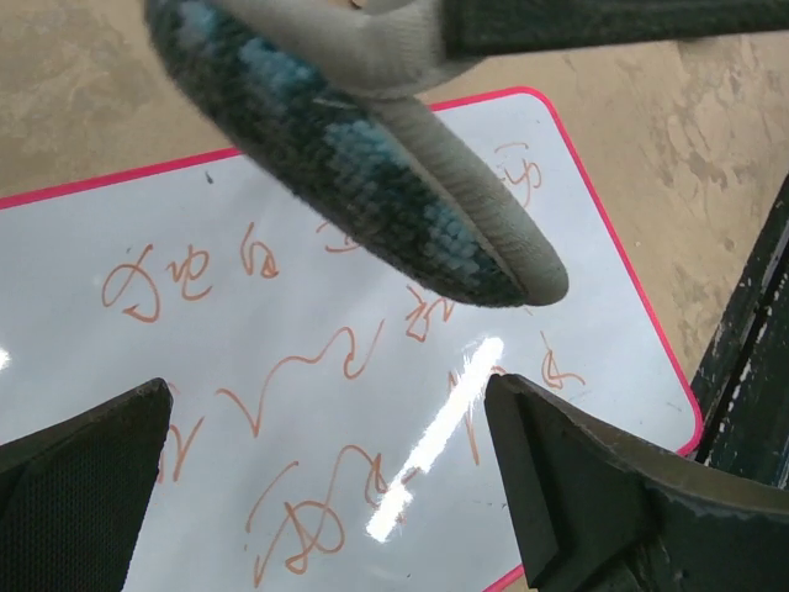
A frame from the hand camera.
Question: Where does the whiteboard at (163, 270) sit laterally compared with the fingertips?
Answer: 101 mm left

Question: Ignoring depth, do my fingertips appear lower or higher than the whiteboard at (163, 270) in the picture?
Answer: Lower

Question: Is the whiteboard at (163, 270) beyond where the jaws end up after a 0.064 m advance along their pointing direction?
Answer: Yes

